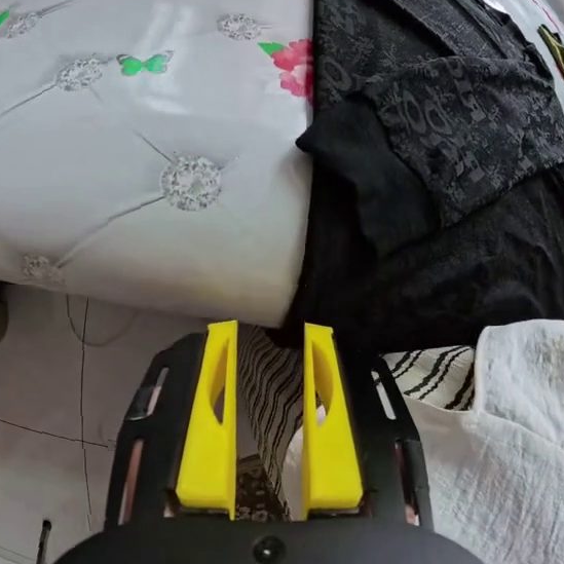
<question>How far from the point at column 139, row 493 is the white flowered bed at pixel column 87, row 133? No need to be exact.</question>
<answer>~19 cm</answer>
<question>How far from the point at column 79, row 127 is the point at column 96, row 120? No need to be exact.</question>
<answer>~1 cm</answer>
<question>How far from the point at column 218, row 473 is the point at column 165, row 275? No need to be exact.</question>
<answer>~14 cm</answer>
<question>How far from the point at column 99, row 145 is the point at column 226, row 210? No need to be exact.</question>
<answer>~9 cm</answer>
<question>Tell me if the white flowered bed at pixel column 87, row 133 is farther away than the point at column 218, row 473. True or false?</question>
<answer>True</answer>
<question>Camera-to-point at column 99, row 145 range? No need to be exact.</question>
<answer>~15 cm</answer>
<question>Could you estimate how far the point at column 96, row 120 is from the camera? No need to be exact.</question>
<answer>~14 cm</answer>
